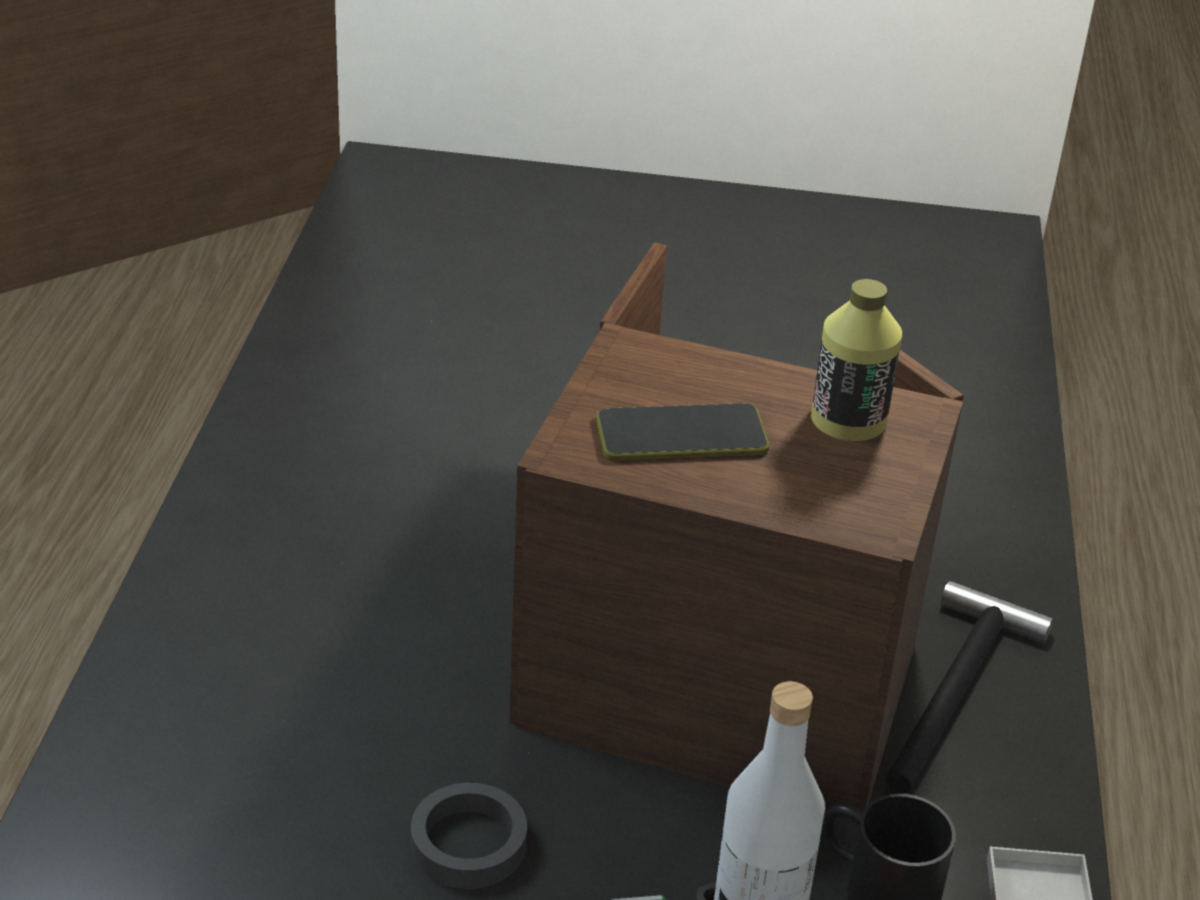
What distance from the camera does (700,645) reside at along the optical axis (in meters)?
1.688

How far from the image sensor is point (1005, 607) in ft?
6.419

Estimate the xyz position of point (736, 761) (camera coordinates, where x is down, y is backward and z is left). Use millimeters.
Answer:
(282, -1754, -124)

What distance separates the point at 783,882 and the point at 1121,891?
1404 mm

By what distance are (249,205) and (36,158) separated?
1.624 ft

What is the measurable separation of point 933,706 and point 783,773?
0.411m

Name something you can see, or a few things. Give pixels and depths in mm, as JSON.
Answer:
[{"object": "bottle", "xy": [857, 366], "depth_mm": 1650}]

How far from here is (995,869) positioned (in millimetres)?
1707

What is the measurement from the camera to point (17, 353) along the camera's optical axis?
12.068ft

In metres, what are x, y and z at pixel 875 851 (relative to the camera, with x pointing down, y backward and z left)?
(0.333, -1.606, -0.229)

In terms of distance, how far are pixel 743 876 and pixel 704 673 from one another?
0.235 m

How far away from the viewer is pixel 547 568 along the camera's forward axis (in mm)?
1694

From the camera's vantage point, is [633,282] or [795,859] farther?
[633,282]

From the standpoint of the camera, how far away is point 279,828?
1707 mm

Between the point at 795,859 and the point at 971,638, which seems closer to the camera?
the point at 795,859

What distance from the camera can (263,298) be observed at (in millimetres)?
3876

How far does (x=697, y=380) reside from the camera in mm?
1760

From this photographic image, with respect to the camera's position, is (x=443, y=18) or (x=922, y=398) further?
(x=443, y=18)
